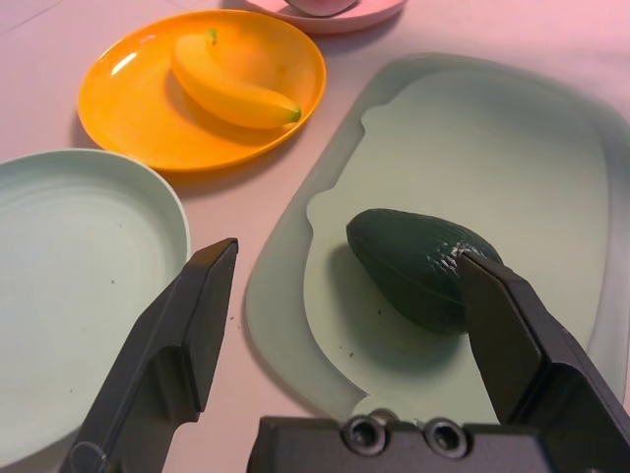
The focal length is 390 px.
Seen from the camera, the spot at x=304, y=299 lies at a depth of 23.5cm.
The spot at x=113, y=91 appears at a camera distance of 33.6cm.
The scene depth at the spot at x=291, y=70 is 34.6cm.
The straight-line distance between the spot at x=503, y=207 and the spot at x=291, y=70 is 21.4cm.
The spot at x=567, y=344 lies at roughly 7.9cm from the camera.
Measured point to point, the spot at x=304, y=299 and the spot at x=256, y=178 are 10.5cm apart.
By my estimate, the spot at x=503, y=207 is 26.9cm from the camera.
